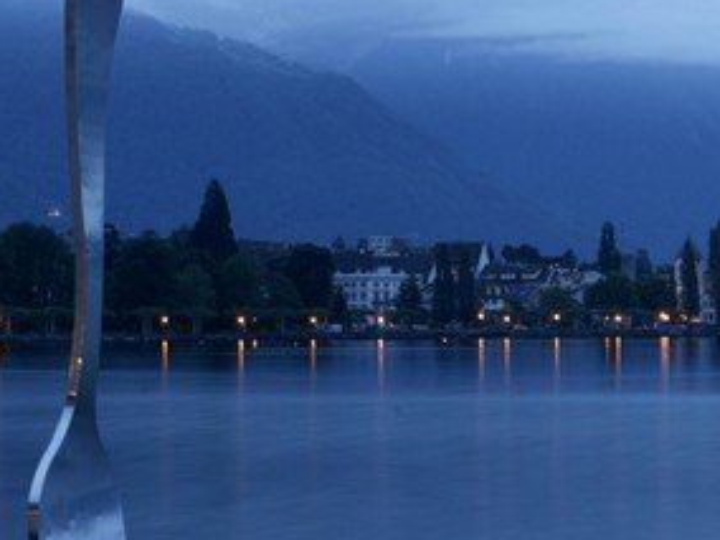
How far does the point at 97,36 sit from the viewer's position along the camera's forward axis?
16890mm

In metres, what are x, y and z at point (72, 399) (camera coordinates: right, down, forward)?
(-2.00, 0.90, 17.34)

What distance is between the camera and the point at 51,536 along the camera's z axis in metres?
17.1

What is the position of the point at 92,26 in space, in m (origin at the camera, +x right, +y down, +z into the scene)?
(-1.80, -1.64, 16.81)

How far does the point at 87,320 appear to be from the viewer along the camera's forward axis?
17.5m

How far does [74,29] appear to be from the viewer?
16.6 metres

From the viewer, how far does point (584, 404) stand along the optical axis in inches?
2828

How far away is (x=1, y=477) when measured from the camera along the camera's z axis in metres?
38.9

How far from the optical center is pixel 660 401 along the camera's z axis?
7427 cm

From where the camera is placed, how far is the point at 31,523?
16847 millimetres

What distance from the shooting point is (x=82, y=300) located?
687 inches

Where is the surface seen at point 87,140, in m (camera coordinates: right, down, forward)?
(-1.88, -0.89, 17.19)
